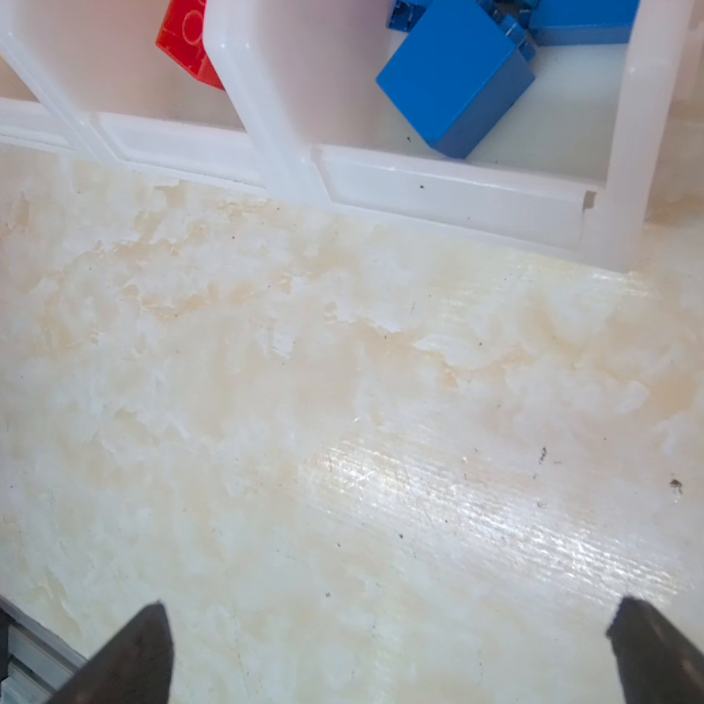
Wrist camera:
**Question:** Is the blue lego at pixel 456,75 narrow enough to fit in the gripper, which opens to 75mm? Answer yes or no.
**Answer:** Yes.

**Question:** In terms of the image's left and right, which way does the blue lego at pixel 456,75 go to reach the blue brick at pixel 588,5?
**Answer:** Right.

